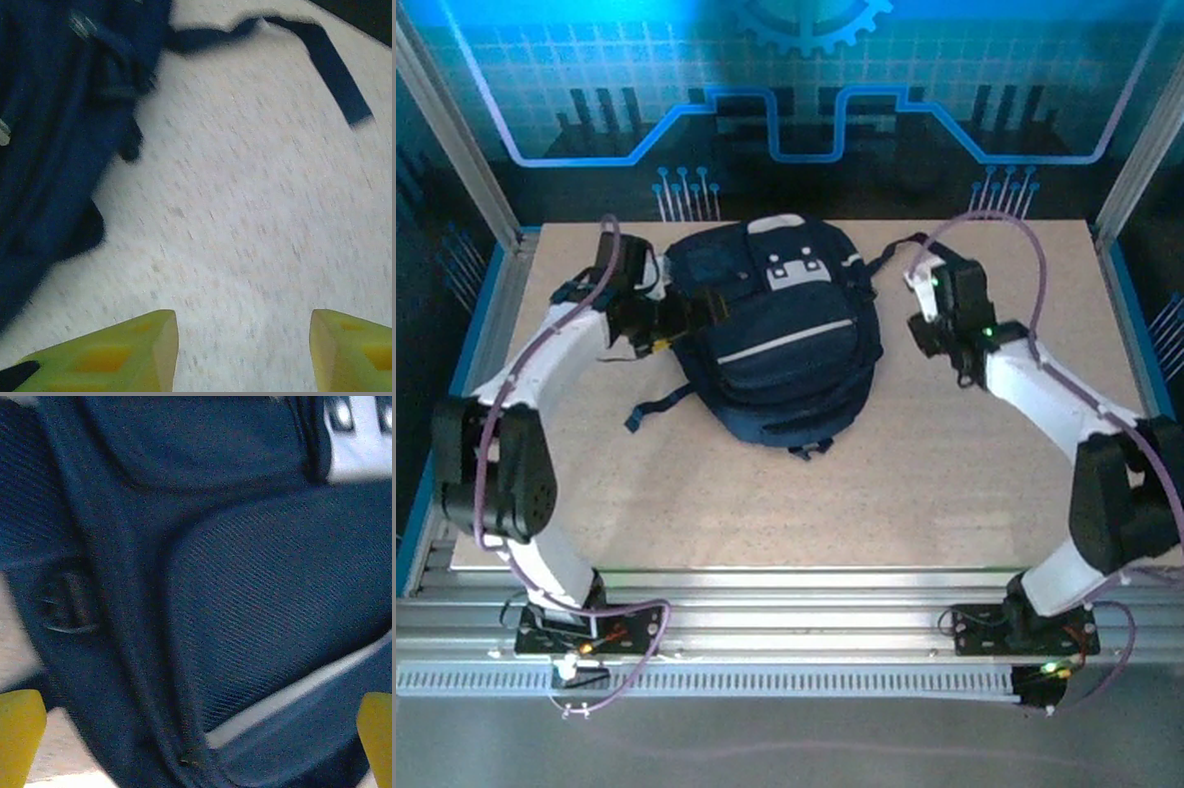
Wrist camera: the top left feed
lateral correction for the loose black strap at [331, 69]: 91 millimeters right
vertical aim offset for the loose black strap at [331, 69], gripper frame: 46 millimeters up
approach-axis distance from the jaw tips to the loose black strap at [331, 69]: 292 millimeters
